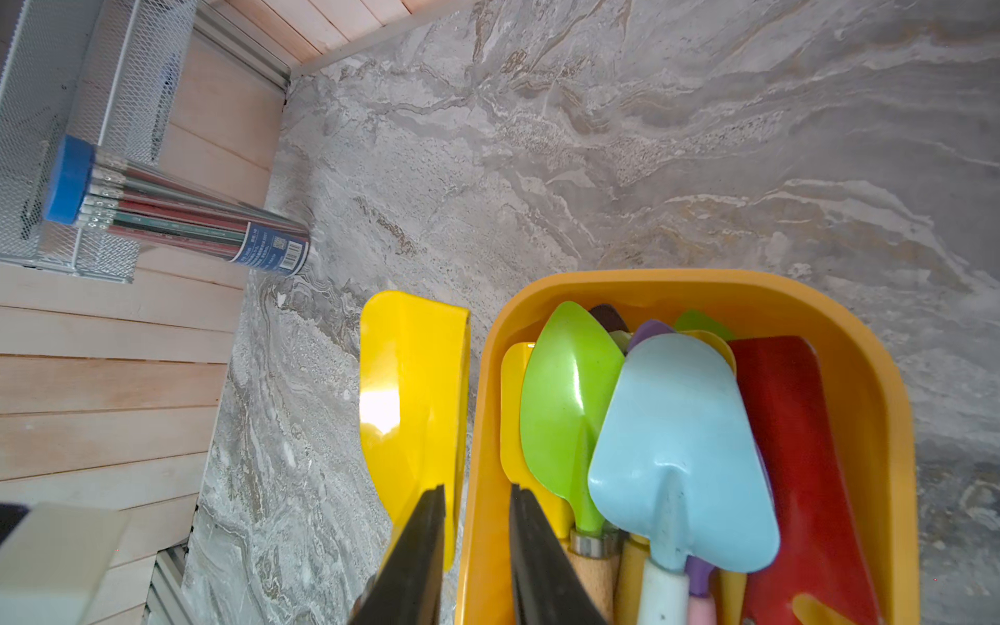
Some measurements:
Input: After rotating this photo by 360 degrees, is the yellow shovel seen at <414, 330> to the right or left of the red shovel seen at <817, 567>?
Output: left
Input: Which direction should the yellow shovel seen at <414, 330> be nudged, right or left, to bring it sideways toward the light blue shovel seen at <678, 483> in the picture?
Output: right
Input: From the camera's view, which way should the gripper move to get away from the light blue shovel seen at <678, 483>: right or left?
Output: left
